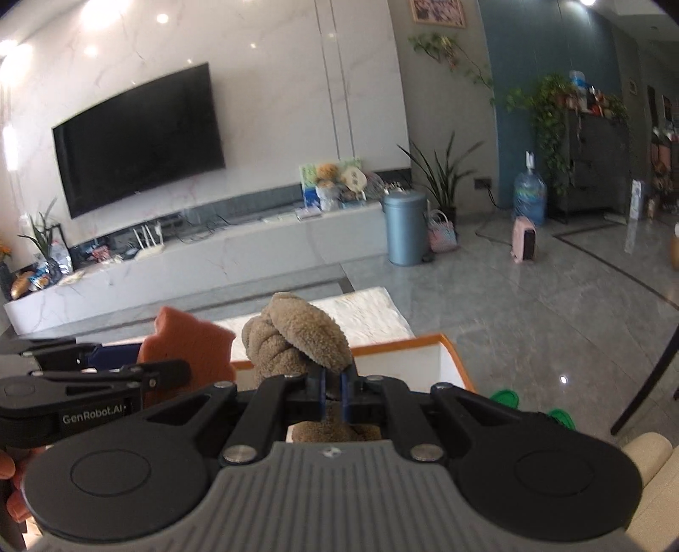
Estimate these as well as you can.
1. What would a ruler say the bin is, lengthwise, in feet? Number only.
1.3
2. For a 1.3 ft opening, is the bin narrow enough?
Yes.
3. depth from camera for the bin
(in feet) Number only.
5.2
